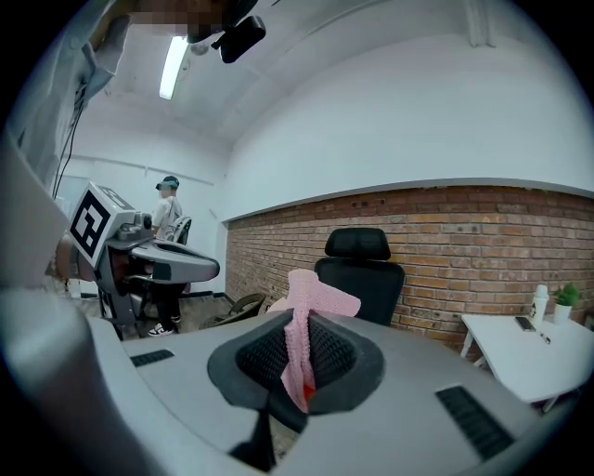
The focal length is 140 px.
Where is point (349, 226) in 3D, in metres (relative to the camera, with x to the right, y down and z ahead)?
(0.365, -0.089, 0.985)

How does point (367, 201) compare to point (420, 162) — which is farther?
point (367, 201)

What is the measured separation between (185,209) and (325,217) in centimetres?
237.6

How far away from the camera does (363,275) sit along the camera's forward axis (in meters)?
0.784

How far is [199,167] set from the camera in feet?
7.072

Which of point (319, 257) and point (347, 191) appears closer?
point (347, 191)

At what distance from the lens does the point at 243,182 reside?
1927 millimetres

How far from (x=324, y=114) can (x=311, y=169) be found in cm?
60.0

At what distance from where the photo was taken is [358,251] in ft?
2.528

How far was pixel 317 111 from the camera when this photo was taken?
1.107 m

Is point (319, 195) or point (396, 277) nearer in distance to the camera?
point (396, 277)

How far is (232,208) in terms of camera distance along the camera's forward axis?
2.082 metres

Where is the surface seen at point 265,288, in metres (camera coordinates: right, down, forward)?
(-0.385, 0.577, 1.544)

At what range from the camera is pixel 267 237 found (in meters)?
1.621

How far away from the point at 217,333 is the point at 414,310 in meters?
0.991

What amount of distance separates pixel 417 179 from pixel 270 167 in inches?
55.69

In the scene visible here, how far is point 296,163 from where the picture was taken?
1214mm
